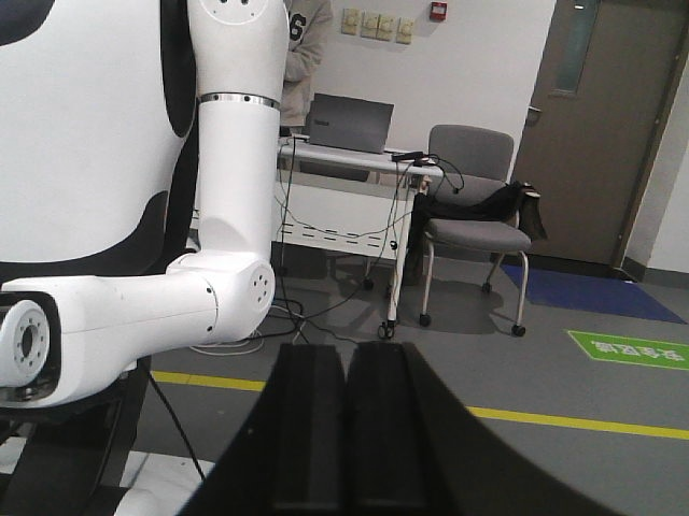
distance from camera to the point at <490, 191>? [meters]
2.955
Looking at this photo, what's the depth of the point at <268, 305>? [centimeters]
59.3
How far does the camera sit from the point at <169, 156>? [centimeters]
59.7
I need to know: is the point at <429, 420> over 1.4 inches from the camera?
Yes.
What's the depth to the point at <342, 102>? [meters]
2.196
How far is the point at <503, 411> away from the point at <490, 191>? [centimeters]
135.1
